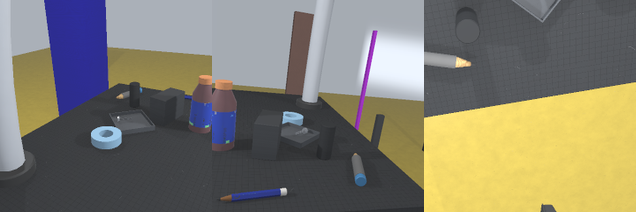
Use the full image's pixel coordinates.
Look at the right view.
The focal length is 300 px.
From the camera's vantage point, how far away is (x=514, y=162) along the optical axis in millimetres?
1613

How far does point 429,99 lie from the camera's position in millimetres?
448

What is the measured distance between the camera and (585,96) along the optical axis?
149.0 centimetres

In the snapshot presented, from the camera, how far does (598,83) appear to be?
49.9 cm

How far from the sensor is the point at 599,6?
0.434m

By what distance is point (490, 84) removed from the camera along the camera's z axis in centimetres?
45.8

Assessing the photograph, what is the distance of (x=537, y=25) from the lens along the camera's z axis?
1.399 feet
